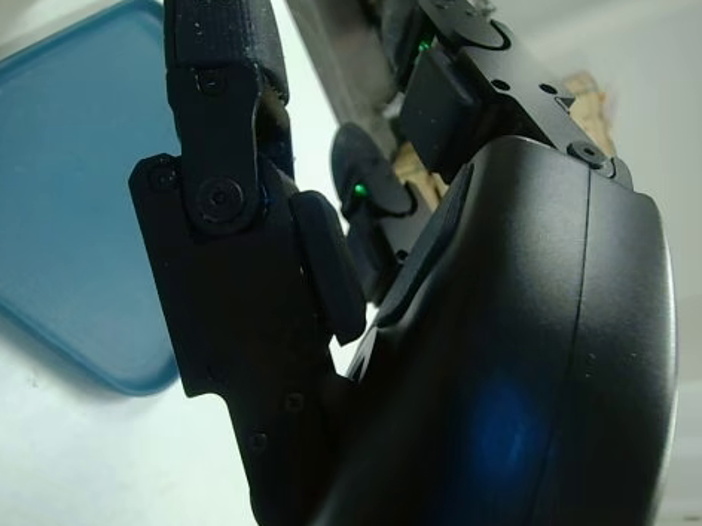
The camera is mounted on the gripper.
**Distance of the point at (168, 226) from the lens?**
7.4 centimeters

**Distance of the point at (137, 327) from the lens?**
23.6 centimeters

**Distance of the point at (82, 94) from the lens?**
24.0 centimeters

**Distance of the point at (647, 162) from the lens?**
310.8 centimeters

